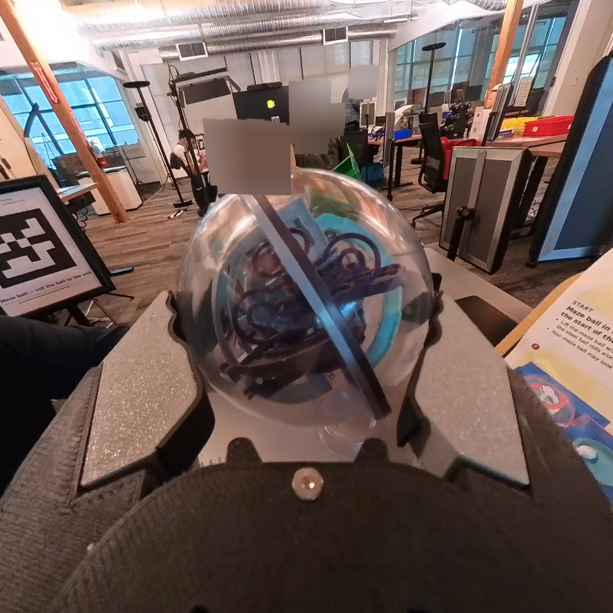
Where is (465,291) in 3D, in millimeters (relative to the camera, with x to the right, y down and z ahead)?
(377, -35, 610)

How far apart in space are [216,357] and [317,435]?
0.314 meters

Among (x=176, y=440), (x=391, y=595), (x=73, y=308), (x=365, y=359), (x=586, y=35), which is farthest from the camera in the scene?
(x=586, y=35)

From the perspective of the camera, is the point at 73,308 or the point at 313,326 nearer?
the point at 313,326

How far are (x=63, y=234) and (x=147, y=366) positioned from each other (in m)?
0.847

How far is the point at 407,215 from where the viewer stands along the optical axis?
3227 mm

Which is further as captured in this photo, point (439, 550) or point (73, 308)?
point (73, 308)

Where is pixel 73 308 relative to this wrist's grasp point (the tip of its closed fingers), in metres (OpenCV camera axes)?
(-0.681, 0.021, 0.599)

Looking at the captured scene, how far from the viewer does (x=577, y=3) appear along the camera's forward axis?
4.496m

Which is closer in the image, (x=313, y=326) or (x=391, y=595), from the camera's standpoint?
(x=391, y=595)

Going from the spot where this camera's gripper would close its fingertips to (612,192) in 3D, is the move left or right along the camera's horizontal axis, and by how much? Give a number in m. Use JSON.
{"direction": "right", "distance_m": 0.516}

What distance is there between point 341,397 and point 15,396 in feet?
1.553

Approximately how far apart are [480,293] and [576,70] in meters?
7.685

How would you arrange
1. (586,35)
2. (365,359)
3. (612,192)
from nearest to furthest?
(365,359) → (612,192) → (586,35)

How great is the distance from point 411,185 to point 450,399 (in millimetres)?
5079

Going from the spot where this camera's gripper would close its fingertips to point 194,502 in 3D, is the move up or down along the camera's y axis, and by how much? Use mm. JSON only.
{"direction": "down", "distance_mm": 50}

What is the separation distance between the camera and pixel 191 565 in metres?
0.040

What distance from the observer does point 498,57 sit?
15.358ft

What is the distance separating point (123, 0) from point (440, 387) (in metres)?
7.541

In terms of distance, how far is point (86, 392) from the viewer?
0.072 meters

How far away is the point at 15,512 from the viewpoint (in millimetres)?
49

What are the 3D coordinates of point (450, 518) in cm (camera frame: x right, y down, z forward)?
(2.5, 3.7, 4.5)

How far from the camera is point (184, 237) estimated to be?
3.624 m

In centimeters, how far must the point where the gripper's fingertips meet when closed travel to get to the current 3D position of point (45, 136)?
738.3

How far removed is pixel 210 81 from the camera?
130.9 centimetres

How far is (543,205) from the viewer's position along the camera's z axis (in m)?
0.481

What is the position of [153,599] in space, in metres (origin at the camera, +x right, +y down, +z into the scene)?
(-0.022, 0.042, 0.037)
